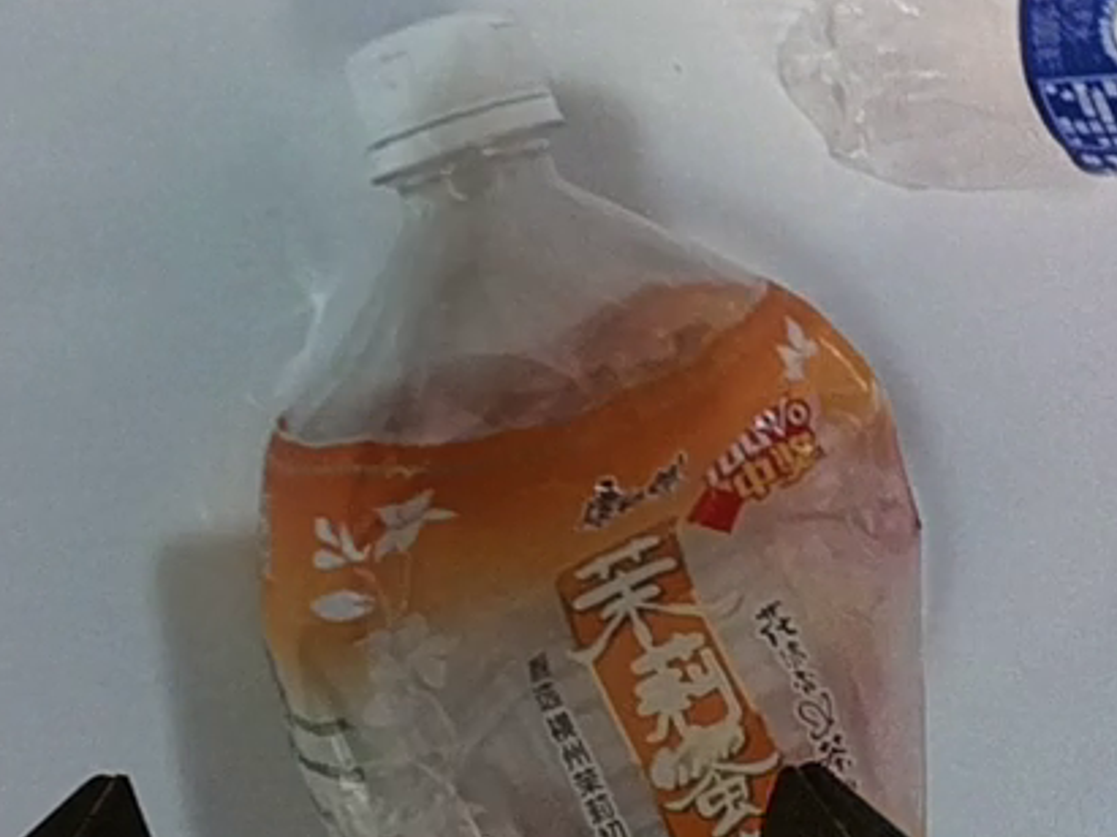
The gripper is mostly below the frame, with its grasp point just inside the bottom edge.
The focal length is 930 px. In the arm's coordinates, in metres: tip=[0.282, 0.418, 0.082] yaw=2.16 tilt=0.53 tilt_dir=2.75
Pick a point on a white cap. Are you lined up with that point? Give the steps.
White cap: at (455, 82)
Spot straight below the gripper: (338, 686)
Offset right in the image: about 0.026 m
Offset up in the image: about 0.085 m
Image right, in the arm's axes = (cos(yaw), sin(yaw)) = (cos(2.16), sin(2.16)) = (-0.556, 0.831)
Image up, in the arm's axes = (-sin(yaw), cos(yaw)) = (-0.831, -0.556)
Move = offset right * image right + offset up * image up = 0.026 * (-0.556, 0.831) + 0.085 * (-0.831, -0.556) = (-0.085, -0.026) m
New position = tip + move = (0.282, 0.418) + (-0.085, -0.026) = (0.197, 0.392) m
Length of the move = sqrt((-0.085)^2 + (-0.026)^2) = 0.089 m
Lined up (within 0.02 m)? 0.089 >= 0.02, so no
